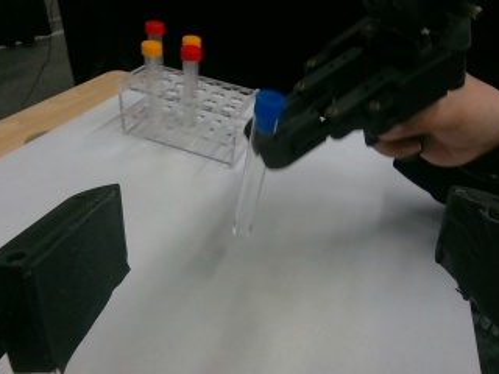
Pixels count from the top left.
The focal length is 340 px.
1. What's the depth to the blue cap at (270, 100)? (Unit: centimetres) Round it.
roughly 19 cm
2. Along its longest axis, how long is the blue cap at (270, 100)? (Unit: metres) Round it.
roughly 0.03 m
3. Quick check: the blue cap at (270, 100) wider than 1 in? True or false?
false
